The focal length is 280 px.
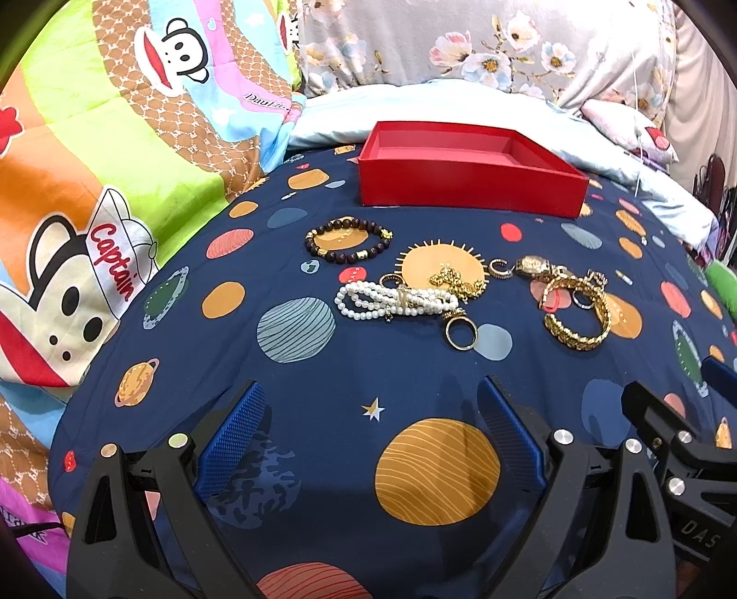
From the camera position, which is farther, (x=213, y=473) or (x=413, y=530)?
(x=413, y=530)

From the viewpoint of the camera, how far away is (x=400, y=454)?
11.1cm

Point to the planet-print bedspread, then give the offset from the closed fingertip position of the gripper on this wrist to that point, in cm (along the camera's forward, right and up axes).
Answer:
[322, 377], offset (1.1, -2.4, -0.5)

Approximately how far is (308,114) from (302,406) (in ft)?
2.215

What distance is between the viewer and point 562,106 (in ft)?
2.624

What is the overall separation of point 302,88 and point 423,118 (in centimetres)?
72.7

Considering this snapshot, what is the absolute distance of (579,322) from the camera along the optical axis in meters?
0.153

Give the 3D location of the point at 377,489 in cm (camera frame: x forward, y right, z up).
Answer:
(10.0, 0.4, -7.9)

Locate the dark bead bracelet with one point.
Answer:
(349, 242)

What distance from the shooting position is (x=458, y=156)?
0.382m

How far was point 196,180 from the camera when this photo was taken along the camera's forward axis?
10.75 inches

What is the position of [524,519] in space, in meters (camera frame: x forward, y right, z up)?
(0.078, 0.065, -0.092)

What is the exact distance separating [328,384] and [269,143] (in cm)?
43.2

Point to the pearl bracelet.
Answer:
(395,303)

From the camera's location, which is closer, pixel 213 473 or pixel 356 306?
pixel 213 473

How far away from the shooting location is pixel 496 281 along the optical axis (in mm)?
186

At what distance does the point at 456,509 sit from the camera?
0.292 ft

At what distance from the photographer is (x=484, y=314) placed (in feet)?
0.542

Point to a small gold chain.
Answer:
[455,281]

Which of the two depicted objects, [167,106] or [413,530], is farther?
[167,106]

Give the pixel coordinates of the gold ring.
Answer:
(460, 332)

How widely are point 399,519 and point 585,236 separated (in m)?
0.282

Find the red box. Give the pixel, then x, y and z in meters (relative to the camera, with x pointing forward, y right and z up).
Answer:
(465, 177), at (0.231, 0.088, 0.111)
